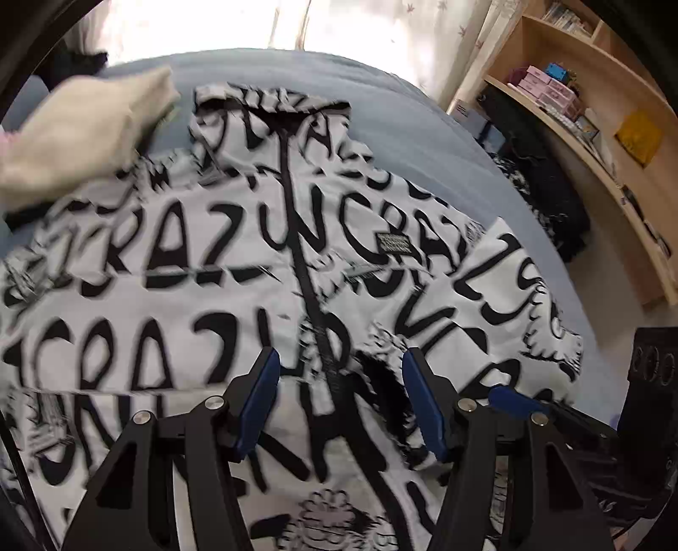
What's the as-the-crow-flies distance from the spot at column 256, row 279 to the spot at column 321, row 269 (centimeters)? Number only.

5.9

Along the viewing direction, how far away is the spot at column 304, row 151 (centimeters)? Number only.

30.8

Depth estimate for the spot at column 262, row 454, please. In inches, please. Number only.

5.4

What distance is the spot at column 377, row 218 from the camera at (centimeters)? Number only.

28.9

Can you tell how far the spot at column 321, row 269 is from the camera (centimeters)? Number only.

23.2

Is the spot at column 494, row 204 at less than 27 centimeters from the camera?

no

